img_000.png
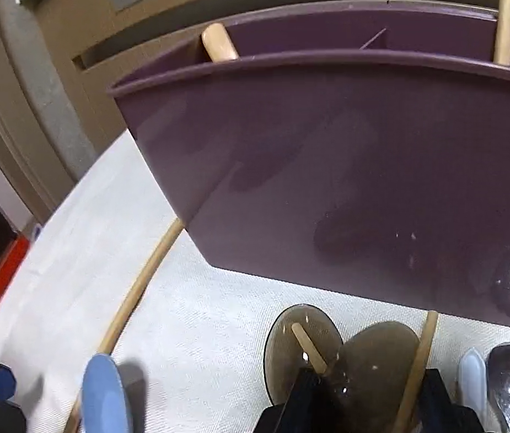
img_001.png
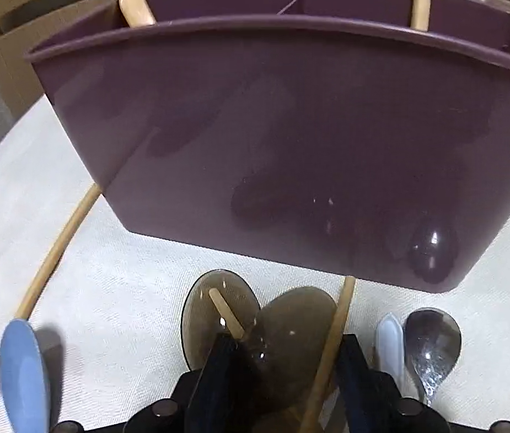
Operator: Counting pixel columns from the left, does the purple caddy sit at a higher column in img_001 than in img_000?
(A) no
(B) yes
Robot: (A) no
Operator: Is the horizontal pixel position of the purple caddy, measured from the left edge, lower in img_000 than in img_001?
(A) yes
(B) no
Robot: (B) no
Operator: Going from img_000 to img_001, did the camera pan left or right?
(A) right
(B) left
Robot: (A) right
